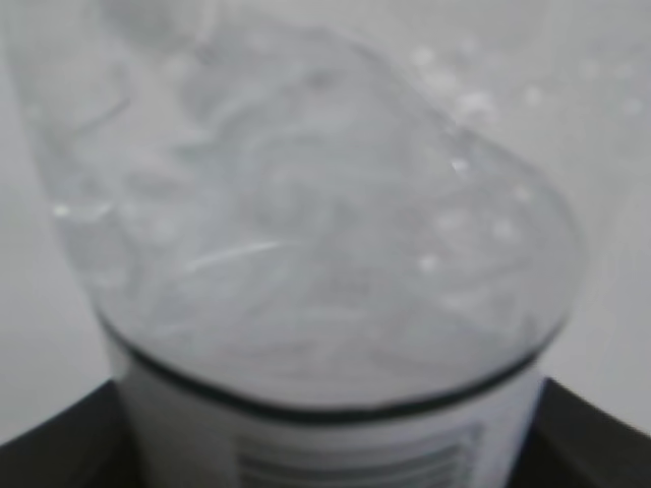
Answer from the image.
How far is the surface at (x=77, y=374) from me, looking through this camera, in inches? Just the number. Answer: 12.1
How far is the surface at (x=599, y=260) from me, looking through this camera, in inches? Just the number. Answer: 14.1
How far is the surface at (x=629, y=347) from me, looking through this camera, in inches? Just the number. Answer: 13.8
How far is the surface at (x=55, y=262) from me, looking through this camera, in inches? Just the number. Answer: 13.3
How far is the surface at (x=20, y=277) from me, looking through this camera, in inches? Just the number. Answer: 12.3
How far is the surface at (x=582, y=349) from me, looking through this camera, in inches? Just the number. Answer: 14.3
